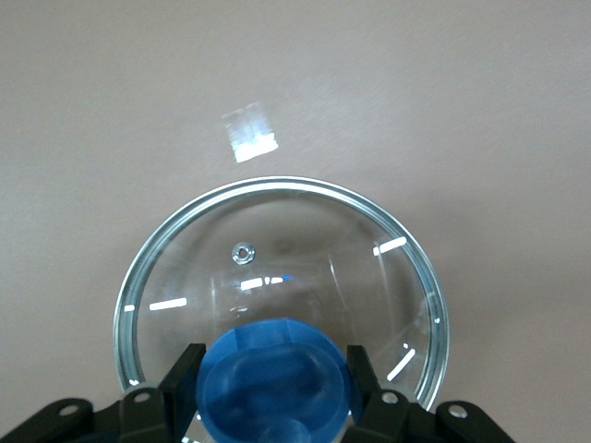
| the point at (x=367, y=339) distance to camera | 0.197 m. |
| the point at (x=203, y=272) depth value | 0.193 m. |
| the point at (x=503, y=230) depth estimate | 0.213 m. |
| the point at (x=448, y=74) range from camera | 0.203 m. |
